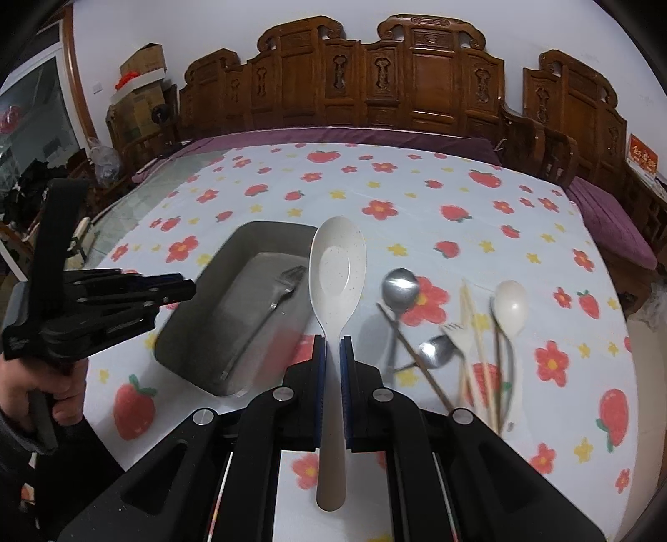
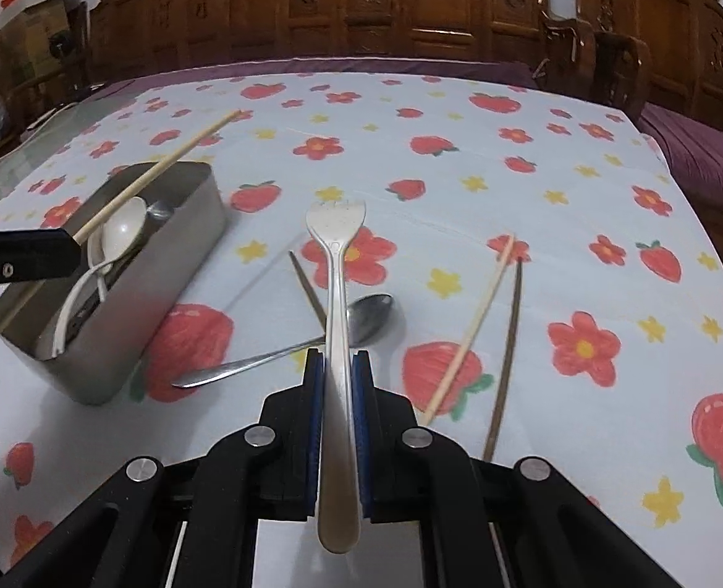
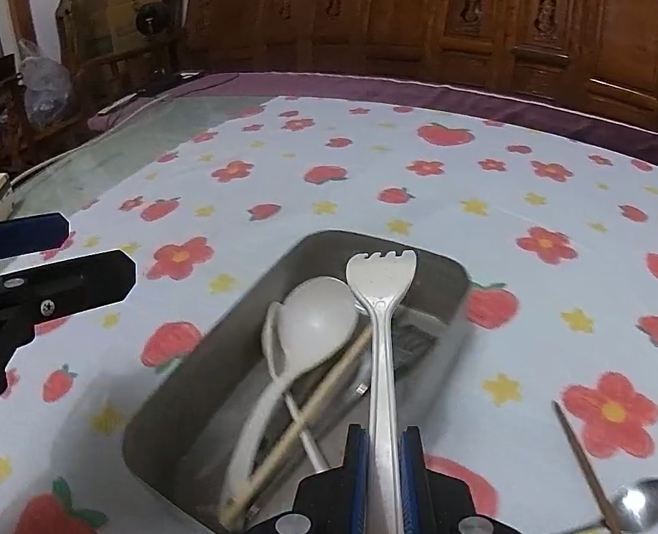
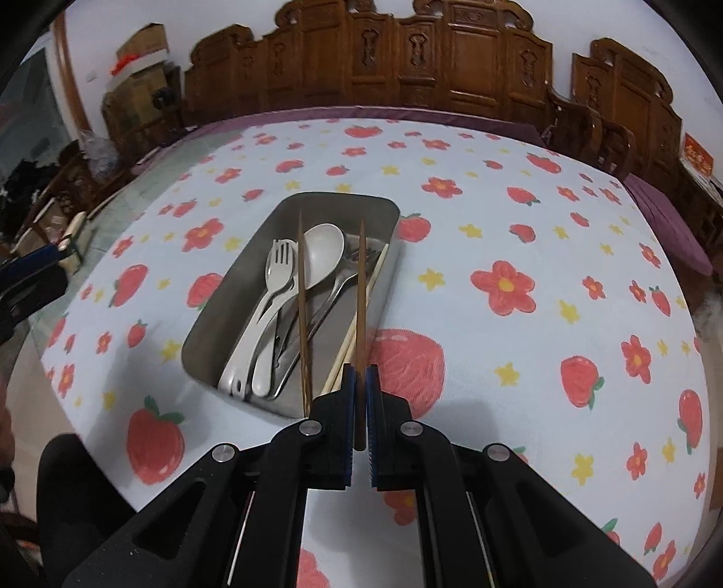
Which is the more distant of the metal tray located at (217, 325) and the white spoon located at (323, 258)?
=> The white spoon.
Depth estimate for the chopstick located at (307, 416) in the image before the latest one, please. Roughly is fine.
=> Approximately 234 mm.
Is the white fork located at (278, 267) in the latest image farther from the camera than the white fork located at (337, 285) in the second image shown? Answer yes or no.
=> Yes.
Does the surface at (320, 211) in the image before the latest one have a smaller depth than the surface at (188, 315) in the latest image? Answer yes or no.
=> No.
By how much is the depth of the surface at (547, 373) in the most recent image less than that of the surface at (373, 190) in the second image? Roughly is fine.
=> 148 mm.
